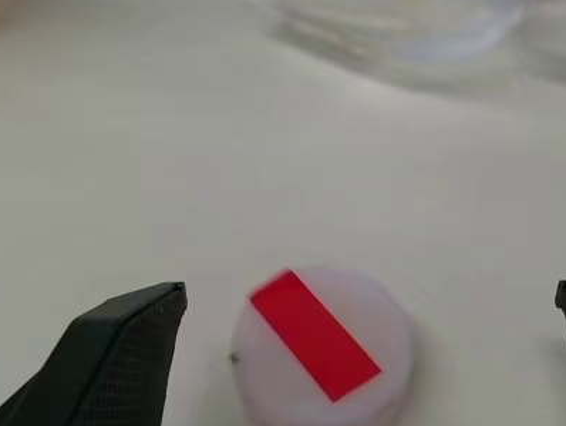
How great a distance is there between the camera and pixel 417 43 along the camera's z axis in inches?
7.78

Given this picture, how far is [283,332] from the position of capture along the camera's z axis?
0.11 meters

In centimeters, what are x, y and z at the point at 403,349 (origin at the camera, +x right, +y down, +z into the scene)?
(2.3, 2.6, 10.5)

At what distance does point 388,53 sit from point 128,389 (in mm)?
157

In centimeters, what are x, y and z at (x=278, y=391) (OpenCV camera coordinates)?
(-0.1, 3.3, 10.1)

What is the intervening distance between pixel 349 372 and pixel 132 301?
0.04m

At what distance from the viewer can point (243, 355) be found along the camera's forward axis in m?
0.11

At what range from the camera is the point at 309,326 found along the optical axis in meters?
0.11

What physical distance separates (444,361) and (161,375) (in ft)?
0.19

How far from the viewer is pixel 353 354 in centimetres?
10.5

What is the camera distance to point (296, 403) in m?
0.10

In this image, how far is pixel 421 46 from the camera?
0.20 meters

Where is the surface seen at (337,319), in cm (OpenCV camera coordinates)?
(1.1, 2.1, 11.0)

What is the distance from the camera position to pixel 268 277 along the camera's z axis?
129mm

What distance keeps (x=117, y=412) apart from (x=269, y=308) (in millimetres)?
46

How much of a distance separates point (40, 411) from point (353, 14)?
184 millimetres

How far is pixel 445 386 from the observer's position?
10.9cm
